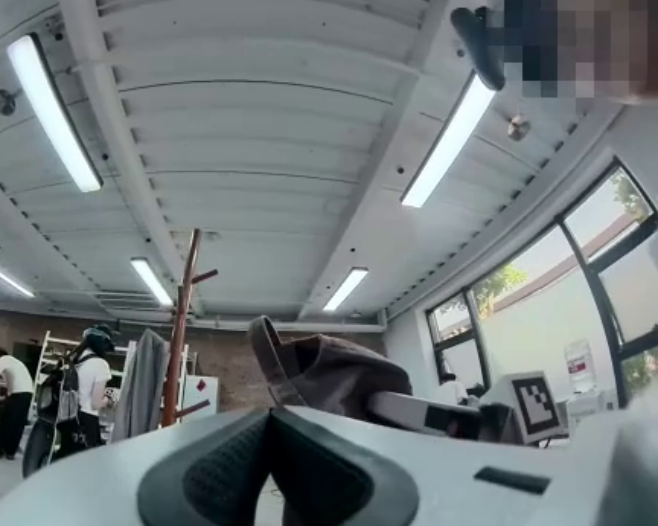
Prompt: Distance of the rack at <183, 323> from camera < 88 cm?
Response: yes

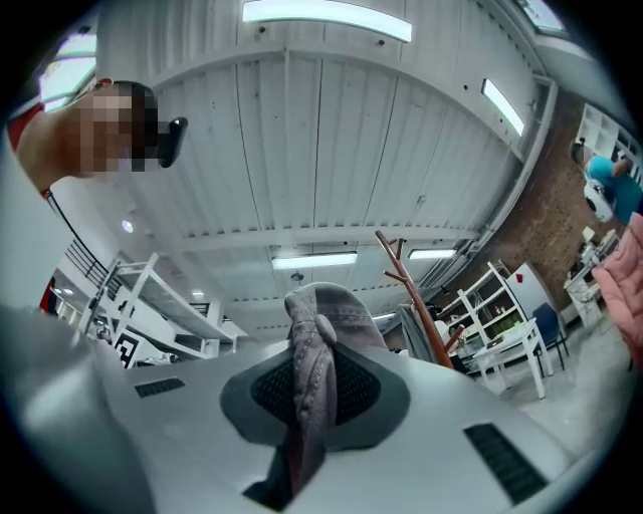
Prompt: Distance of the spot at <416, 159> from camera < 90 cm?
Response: no

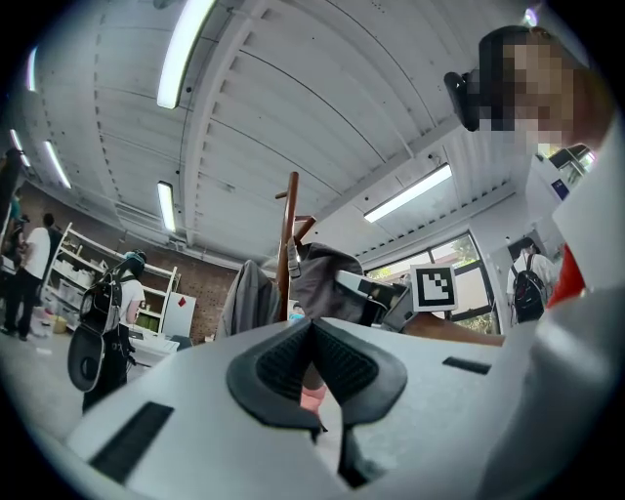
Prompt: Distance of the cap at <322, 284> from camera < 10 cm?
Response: no

